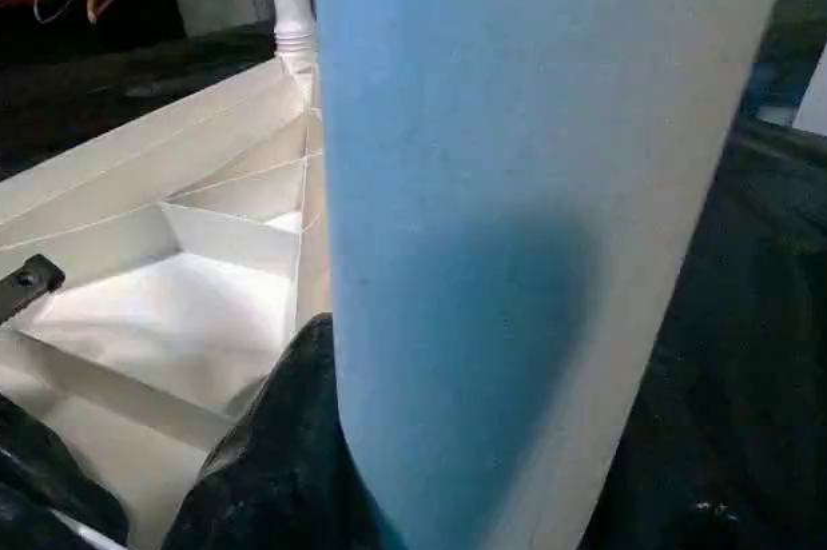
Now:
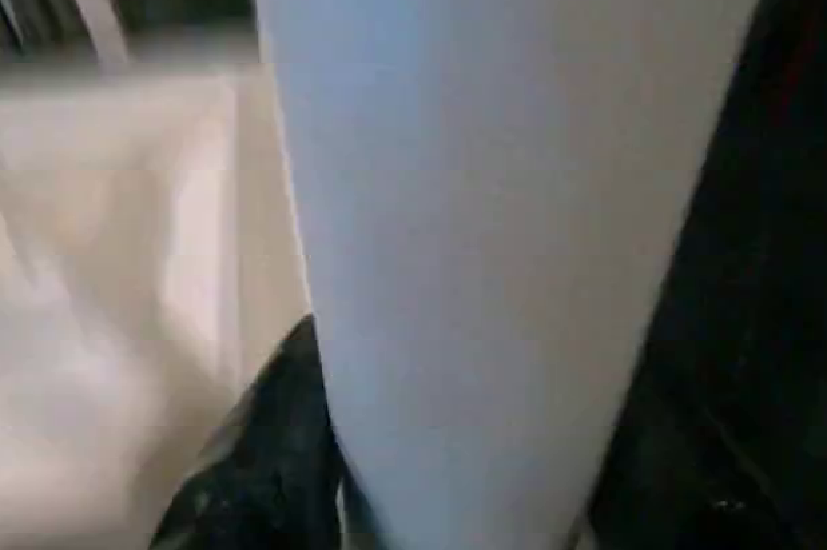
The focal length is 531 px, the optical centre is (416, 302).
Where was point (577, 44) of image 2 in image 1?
out of view
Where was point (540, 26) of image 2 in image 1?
out of view
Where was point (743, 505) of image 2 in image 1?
on the gripper
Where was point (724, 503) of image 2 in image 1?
on the gripper
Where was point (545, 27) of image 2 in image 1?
out of view
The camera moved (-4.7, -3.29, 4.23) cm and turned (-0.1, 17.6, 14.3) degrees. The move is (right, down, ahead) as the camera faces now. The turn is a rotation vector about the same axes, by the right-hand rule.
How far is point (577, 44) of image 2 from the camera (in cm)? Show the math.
Same point in image 1: out of view, so can't triangulate
Depth by eye ≈ 4.0 cm
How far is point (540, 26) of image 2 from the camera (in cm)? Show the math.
Same point in image 1: out of view, so can't triangulate
Depth by eye ≈ 4.0 cm
